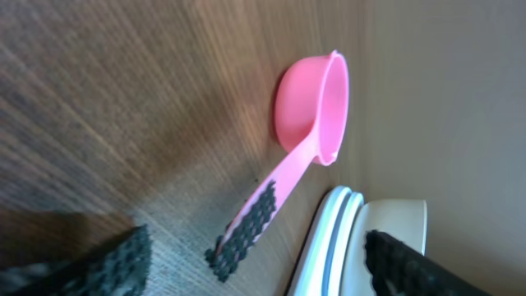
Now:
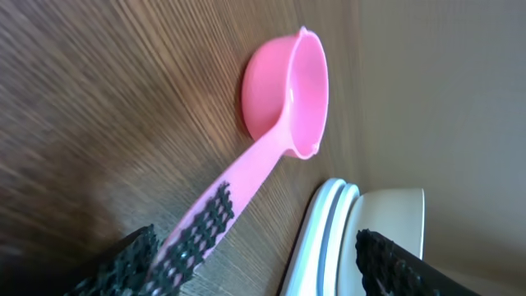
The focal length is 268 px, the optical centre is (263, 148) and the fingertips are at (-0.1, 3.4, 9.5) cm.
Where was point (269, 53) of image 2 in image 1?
[303, 71]
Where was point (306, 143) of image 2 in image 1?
[327, 151]
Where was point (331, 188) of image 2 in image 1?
[338, 196]
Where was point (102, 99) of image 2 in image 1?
[180, 106]
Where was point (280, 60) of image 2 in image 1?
[313, 79]
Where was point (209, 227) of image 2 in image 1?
[259, 216]
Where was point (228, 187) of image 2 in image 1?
[274, 185]
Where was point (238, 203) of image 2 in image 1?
[279, 199]
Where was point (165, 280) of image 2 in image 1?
[230, 256]
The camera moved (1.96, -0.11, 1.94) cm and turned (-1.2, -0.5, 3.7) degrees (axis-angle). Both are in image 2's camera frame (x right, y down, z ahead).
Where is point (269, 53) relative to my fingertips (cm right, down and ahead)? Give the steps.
In image 1: (303, 71)
Lens distortion: small
Corrected for the turn = (303, 71) rotated by (1.2, 0.5, -3.7) degrees = (300, 62)
Parallax in x = 300 - 269 = 31 px
Pixels from centre = 300 - 263 = 37 px
Depth = (focal length * move right - pixels from centre * move ahead) / parallax = (268 * 1.96 - 37 * 1.94) / 31 = (525.28 - 71.78) / 31 = 453.5 / 31 = 14.6 cm
Right of the camera = (x - centre x) * depth / focal length = (269 - 263) * 14.6 / 268 = 0.3 cm
Down from the camera = (y - centre y) * depth / focal length = (53 - 148) * 14.6 / 268 = -5.2 cm
Offset = (right, down, depth) - fingertips = (0.3, -5.2, 14.6) - (-0.1, 3.4, 9.5) = (0.4, -8.6, 5.1) cm
Would closing now pinch that exact spot? no
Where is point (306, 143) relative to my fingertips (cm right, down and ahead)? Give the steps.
In image 1: (327, 151)
Lens distortion: small
Corrected for the turn = (327, 151) rotated by (1.2, 0.5, -3.7) degrees = (329, 141)
Parallax in x = 329 - 306 = 23 px
Pixels from centre = 329 - 263 = 66 px
Depth = (focal length * move right - pixels from centre * move ahead) / parallax = (268 * 1.96 - 66 * 1.94) / 23 = (525.28 - 128.04) / 23 = 397.24 / 23 = 17.3 cm
Right of the camera = (x - centre x) * depth / focal length = (306 - 263) * 17.3 / 268 = 2.8 cm
Down from the camera = (y - centre y) * depth / focal length = (143 - 148) * 17.3 / 268 = -0.3 cm
Offset = (right, down, depth) - fingertips = (2.8, -0.3, 17.3) - (-0.1, 3.4, 9.5) = (2.9, -3.7, 7.8) cm
Would closing now pinch that exact spot? no
